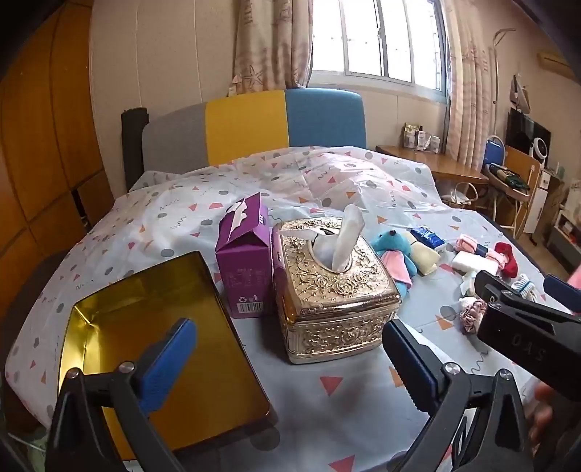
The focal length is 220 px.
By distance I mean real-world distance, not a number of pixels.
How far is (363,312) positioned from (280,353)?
120 mm

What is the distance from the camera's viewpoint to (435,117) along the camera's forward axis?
3.561 ft

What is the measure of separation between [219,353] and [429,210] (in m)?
0.613

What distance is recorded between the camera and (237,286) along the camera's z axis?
0.260 meters

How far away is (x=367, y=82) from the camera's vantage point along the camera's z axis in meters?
1.012

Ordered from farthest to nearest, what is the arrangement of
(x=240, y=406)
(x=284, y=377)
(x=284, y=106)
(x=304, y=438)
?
(x=284, y=106), (x=284, y=377), (x=240, y=406), (x=304, y=438)

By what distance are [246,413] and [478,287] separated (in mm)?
247

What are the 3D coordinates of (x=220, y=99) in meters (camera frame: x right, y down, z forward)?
(-0.322, -0.730, 0.836)

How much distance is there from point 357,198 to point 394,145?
1.057 m

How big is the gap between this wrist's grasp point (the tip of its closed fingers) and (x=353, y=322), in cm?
9.3

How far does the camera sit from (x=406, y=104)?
3.471 ft

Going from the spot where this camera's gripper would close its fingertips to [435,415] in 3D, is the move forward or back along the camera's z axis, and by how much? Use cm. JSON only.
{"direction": "back", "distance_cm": 8.9}

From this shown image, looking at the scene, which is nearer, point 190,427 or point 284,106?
point 190,427

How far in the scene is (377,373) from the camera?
0.719 feet

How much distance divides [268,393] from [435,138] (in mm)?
1630

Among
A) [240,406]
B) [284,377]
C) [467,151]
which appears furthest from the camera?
[467,151]

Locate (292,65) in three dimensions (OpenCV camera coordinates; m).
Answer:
(0.019, -0.929, 0.812)

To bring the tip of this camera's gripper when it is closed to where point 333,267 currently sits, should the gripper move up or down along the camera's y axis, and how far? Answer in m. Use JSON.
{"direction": "up", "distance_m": 0.021}

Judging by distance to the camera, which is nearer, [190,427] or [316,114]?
[190,427]

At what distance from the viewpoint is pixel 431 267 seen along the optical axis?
0.342m

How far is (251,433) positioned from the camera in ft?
0.558

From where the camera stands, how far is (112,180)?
114.2 centimetres

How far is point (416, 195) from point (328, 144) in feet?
1.666

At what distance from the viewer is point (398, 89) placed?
3.352ft

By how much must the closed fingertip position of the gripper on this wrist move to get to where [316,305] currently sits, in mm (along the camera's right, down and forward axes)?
(24, 10, 59)

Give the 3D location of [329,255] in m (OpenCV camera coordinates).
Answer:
(0.043, 0.001, 0.229)

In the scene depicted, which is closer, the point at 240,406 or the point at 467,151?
the point at 240,406
